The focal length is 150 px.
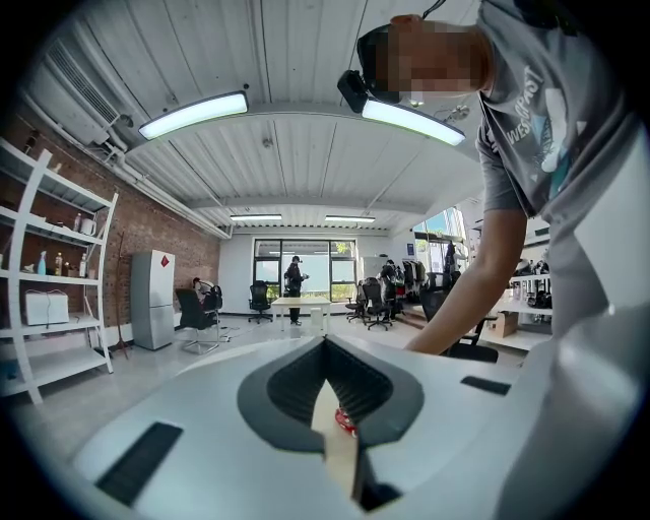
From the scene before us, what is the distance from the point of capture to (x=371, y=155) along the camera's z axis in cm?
218.8

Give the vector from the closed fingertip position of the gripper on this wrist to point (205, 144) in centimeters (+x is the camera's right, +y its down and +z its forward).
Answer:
(-185.8, -181.5, 152.7)

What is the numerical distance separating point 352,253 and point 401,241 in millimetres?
1948

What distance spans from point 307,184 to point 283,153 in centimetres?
92.7

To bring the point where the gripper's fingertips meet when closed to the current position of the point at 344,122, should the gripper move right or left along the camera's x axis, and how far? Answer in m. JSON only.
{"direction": "right", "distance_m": 0.217}

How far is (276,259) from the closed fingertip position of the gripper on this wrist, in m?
5.348

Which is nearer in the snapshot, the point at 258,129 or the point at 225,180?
the point at 258,129

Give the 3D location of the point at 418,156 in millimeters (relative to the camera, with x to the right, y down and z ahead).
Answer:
(1533, -1736, 2064)

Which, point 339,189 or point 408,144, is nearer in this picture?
point 408,144

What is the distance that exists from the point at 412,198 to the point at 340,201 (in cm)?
184.2

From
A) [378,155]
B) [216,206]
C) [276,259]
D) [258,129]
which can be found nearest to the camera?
[258,129]

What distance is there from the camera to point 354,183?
9.794ft

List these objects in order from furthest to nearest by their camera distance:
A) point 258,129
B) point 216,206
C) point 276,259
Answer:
point 276,259 > point 216,206 > point 258,129

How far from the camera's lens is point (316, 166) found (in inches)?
97.05

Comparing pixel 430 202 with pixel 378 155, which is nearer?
pixel 378 155

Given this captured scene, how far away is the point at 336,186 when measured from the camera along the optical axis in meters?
3.097

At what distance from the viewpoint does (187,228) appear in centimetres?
313.8

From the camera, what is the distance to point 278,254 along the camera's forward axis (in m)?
5.178

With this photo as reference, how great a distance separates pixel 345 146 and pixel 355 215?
2.435 metres

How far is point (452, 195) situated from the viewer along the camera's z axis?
3017mm

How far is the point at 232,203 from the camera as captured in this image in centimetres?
327.7

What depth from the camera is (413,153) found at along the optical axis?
2.019 m

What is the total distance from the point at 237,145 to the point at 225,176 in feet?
2.922

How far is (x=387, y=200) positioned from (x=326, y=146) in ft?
7.357

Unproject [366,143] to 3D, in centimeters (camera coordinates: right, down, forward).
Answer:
(58.1, -175.1, 194.3)

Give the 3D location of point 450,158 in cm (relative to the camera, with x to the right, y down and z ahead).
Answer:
(211.0, -174.2, 192.8)
